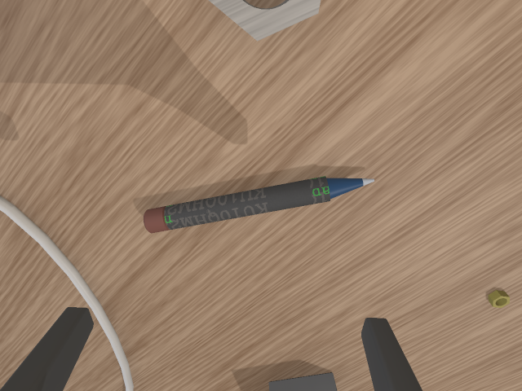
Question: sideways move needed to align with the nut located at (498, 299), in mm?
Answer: My estimate is 154 millimetres to the right.

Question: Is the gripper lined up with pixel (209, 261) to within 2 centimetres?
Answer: no

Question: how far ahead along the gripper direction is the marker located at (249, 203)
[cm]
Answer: Looks like 6 centimetres.

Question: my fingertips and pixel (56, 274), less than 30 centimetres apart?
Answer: yes

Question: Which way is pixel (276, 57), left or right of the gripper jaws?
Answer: It's right for pixel (276, 57).

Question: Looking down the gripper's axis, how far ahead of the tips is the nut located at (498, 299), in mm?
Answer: Close to 69 millimetres.

